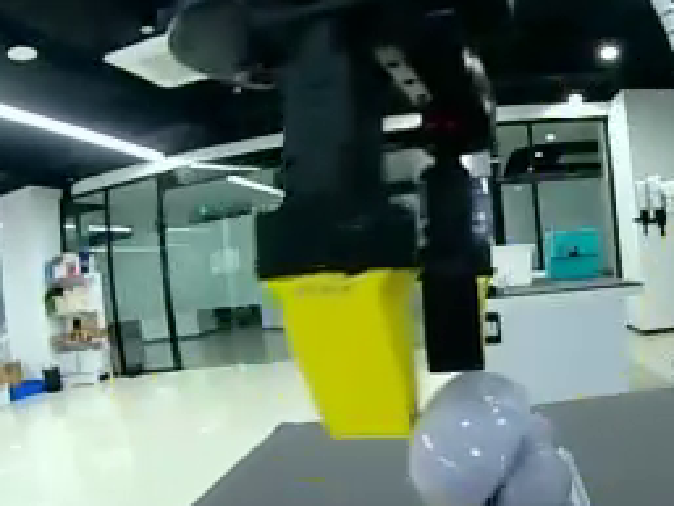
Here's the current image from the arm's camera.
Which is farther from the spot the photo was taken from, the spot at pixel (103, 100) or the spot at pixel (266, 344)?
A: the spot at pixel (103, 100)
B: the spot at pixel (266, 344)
B
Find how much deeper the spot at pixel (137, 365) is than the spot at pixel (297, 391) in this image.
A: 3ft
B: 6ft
B
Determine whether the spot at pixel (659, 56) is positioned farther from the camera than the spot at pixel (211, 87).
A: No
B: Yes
A
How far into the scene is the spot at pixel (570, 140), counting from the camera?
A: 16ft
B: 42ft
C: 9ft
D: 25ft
A
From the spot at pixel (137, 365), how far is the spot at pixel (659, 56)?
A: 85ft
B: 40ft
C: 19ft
C
